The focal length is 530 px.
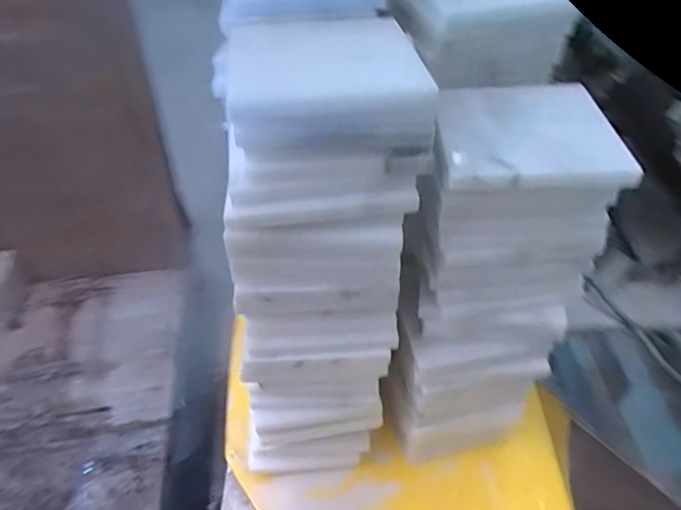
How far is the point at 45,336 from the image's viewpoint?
1.295m

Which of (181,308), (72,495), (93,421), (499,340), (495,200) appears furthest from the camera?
(181,308)

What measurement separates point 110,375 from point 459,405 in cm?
100.6

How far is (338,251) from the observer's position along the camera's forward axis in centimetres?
30.1

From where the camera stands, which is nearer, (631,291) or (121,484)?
(631,291)

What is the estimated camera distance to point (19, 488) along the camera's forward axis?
3.331ft

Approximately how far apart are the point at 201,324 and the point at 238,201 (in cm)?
115.8

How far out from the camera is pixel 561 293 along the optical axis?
0.361 metres

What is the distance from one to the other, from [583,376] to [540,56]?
1.120 meters

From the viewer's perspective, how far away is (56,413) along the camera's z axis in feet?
3.739

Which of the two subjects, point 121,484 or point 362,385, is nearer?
point 362,385

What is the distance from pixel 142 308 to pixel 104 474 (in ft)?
1.471

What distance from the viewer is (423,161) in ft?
0.919

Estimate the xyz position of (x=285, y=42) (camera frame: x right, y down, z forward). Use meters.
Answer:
(-0.033, -0.128, 0.317)

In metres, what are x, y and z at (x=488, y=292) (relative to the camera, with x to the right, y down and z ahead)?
(0.098, 0.025, 0.349)

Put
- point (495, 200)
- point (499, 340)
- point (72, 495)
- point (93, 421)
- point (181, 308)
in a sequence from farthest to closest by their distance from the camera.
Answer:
point (181, 308)
point (93, 421)
point (72, 495)
point (499, 340)
point (495, 200)

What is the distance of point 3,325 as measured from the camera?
4.222 ft

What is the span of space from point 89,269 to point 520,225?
155.1 centimetres

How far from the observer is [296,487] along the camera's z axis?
47.9cm

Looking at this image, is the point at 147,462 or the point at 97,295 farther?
the point at 97,295

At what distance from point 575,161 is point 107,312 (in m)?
1.314

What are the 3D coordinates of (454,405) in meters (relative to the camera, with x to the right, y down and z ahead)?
(0.093, 0.123, 0.428)

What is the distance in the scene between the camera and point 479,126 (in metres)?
0.320
